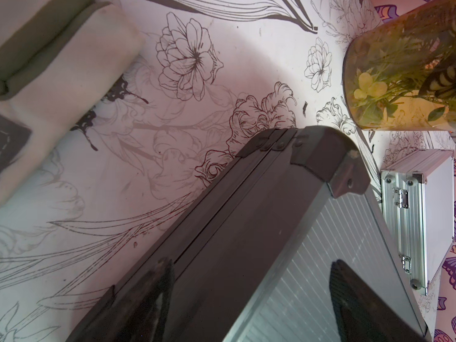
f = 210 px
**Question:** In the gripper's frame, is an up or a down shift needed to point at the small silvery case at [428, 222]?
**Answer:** Down

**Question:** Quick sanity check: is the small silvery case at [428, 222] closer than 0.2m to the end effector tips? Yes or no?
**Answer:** No

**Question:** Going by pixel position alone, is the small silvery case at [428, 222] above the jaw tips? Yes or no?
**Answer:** Yes

